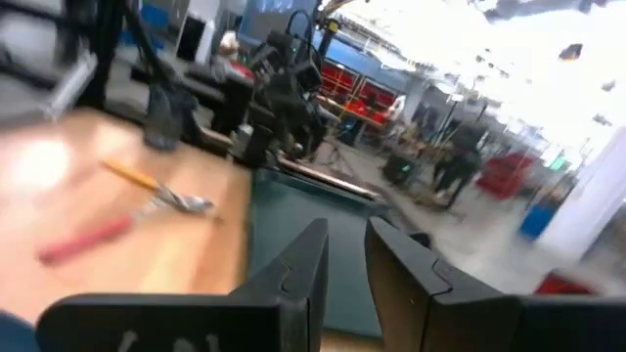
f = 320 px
Distance (the surface at [122, 66], the surface at [51, 244]): 2.8 ft
distance between the surface at [589, 198] and the surface at [540, 202]: 1.9 ft
the surface at [51, 244] z distance from camera: 1.0 ft
nearest to cam (the surface at [394, 49]|the surface at [122, 66]): the surface at [122, 66]
